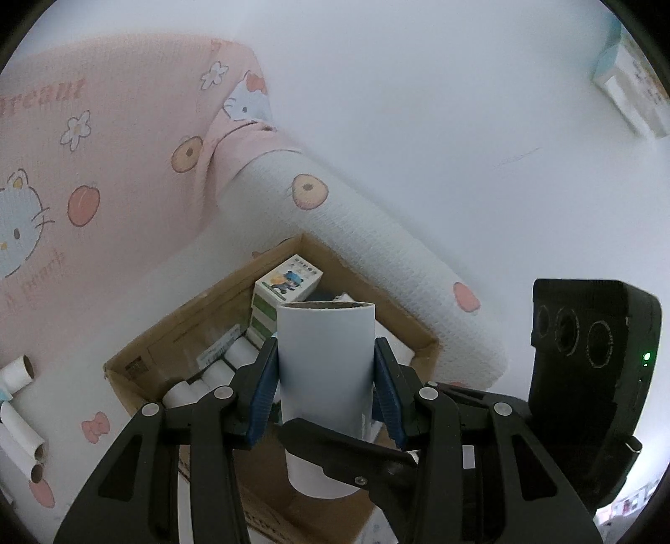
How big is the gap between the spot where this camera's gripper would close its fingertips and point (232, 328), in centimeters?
23.2

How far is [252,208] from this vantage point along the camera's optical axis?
387 millimetres

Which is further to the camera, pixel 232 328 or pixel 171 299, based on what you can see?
pixel 171 299

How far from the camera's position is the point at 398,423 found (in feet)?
0.232

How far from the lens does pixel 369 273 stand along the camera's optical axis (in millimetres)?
345

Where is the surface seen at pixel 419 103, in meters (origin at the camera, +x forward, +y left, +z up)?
(0.316, -0.135, 0.268)

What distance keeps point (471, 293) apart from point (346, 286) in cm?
19.0

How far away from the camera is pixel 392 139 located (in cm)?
36.0

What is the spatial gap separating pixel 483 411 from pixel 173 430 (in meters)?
0.105

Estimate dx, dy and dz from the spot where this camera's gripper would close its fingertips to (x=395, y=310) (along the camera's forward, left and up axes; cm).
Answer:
(21.1, -8.6, -1.0)

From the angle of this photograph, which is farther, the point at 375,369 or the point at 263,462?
the point at 263,462

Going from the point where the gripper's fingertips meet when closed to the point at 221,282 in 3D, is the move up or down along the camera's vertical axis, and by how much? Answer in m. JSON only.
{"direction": "up", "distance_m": 0.029}

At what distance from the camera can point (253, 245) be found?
0.430 meters

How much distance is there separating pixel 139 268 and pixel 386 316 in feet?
1.448

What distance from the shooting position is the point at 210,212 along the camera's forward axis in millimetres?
441

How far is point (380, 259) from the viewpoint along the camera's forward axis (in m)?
0.341

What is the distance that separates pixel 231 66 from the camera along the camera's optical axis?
0.335 meters

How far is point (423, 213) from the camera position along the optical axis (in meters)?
0.382

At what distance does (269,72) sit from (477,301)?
0.557 m

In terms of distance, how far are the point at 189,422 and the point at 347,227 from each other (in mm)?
312

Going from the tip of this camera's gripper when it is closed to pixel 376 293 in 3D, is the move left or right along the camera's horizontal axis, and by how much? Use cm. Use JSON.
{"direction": "right", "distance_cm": 6.0}

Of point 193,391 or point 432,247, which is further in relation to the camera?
point 432,247

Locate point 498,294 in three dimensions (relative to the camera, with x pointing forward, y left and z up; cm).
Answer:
(37.6, -28.7, -2.9)

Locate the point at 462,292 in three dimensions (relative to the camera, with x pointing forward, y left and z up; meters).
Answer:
(0.342, -0.190, -0.022)

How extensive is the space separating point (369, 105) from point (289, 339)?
40.1 centimetres

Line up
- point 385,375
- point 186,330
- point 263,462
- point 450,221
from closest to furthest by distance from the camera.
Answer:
point 385,375, point 186,330, point 263,462, point 450,221

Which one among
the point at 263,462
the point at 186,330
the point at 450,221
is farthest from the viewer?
the point at 450,221
